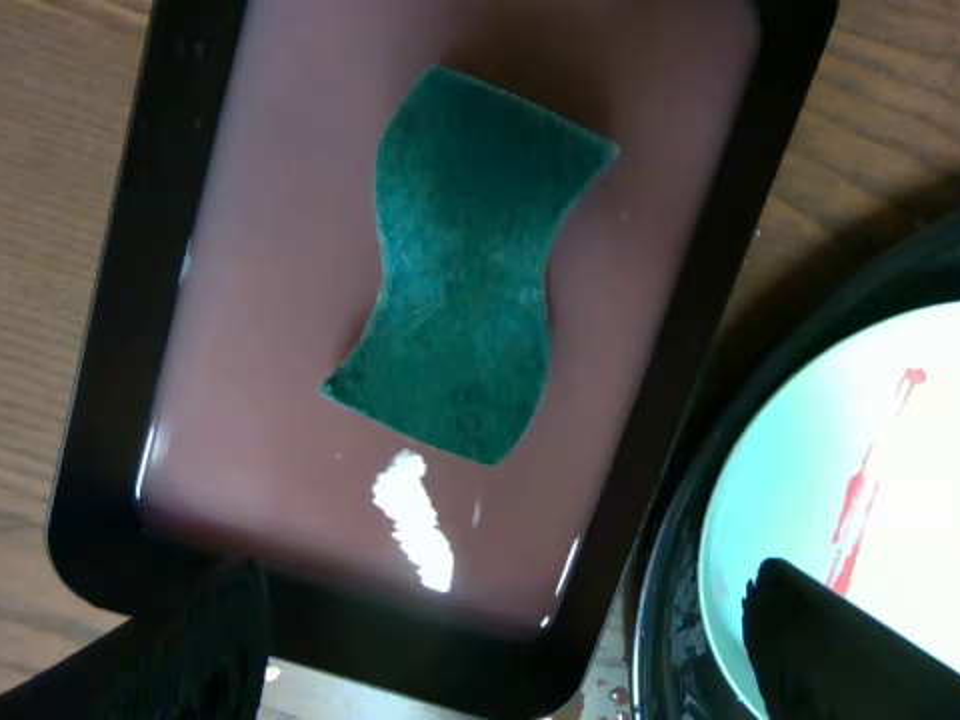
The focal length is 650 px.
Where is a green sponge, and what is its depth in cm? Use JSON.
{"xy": [489, 163], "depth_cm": 20.0}
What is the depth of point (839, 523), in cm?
24.9
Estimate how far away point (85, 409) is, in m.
0.209
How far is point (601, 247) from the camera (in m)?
0.232
